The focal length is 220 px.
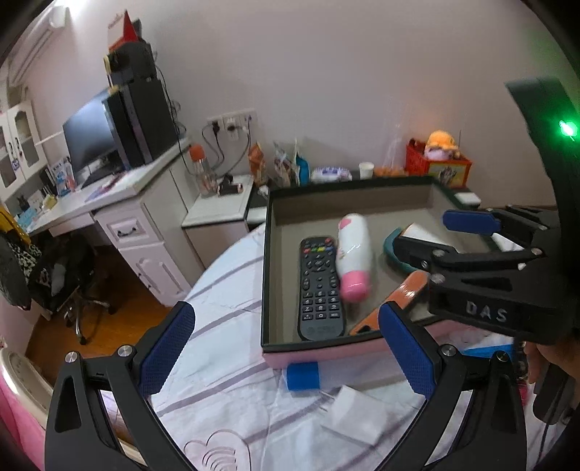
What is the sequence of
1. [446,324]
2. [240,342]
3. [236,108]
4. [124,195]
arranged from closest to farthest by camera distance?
[446,324], [240,342], [124,195], [236,108]

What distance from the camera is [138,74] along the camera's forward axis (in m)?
0.587

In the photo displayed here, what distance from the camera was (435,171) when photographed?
853 millimetres

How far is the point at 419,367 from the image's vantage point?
63 mm

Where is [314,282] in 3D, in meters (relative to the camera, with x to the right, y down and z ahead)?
(0.033, 0.047, 0.235)

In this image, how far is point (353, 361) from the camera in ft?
0.576

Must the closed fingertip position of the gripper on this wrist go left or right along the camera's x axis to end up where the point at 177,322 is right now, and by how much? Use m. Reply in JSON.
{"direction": "left", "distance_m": 0.048}

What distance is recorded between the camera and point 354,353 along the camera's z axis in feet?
0.539

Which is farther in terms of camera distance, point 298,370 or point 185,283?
point 185,283

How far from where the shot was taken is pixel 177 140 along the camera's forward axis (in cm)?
93.6

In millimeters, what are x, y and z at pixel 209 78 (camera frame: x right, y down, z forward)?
(-352, -762, 816)

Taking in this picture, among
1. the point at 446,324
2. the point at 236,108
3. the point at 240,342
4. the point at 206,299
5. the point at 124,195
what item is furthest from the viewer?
the point at 236,108

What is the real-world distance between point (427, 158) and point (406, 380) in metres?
1.031

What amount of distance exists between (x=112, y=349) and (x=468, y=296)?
148.3 cm

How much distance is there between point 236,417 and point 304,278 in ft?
0.532

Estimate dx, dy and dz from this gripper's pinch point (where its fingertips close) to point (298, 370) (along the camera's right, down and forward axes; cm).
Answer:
(1.3, 7.6, 3.4)

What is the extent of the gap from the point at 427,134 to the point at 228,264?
47.00 inches

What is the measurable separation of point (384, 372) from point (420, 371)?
13.3 cm

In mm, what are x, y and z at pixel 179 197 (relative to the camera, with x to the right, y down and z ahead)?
(-471, -184, 916)

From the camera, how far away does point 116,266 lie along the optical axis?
4.648 feet

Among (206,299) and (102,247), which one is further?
(102,247)

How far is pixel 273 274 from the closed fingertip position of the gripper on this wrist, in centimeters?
10.8

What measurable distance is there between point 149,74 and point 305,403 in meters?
1.187

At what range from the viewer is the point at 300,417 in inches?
5.74

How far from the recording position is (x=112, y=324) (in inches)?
40.21

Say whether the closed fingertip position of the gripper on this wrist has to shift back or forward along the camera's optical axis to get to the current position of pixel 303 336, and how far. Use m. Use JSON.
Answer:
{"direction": "forward", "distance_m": 0.059}

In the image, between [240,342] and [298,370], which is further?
[240,342]
